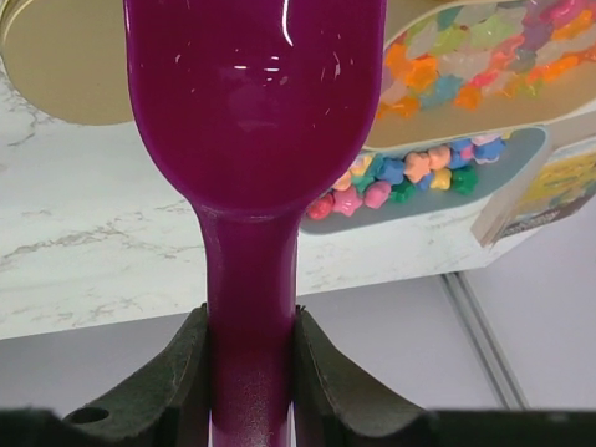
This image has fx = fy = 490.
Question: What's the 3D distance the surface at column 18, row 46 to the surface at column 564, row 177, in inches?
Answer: 18.9

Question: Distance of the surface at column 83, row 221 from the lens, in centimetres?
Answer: 34.3

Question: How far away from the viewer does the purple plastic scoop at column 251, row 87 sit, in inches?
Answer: 4.2

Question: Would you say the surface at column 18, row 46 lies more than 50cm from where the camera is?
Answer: no

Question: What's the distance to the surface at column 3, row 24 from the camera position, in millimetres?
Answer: 196

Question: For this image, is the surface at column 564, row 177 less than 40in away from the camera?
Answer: yes

